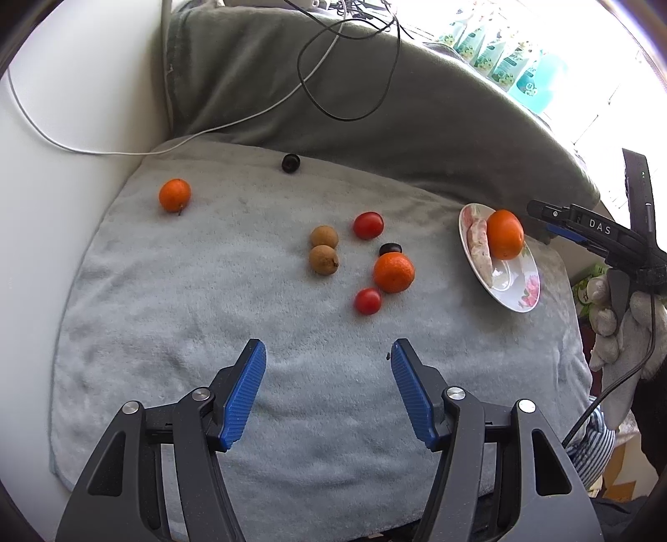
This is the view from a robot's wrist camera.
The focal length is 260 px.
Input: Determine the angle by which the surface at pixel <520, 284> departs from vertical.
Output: around 59 deg
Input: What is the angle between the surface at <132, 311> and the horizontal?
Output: around 0 deg
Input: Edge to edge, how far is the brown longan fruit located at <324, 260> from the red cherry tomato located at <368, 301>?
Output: around 31 mm
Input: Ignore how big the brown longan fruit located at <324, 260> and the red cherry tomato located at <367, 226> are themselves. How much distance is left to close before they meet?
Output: around 45 mm
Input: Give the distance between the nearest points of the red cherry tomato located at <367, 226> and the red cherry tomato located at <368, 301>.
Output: around 66 mm
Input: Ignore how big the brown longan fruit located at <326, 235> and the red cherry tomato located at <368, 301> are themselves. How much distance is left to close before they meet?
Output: around 54 mm
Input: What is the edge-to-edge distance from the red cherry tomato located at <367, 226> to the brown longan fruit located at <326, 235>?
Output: around 26 mm
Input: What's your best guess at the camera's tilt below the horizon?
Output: around 58 deg
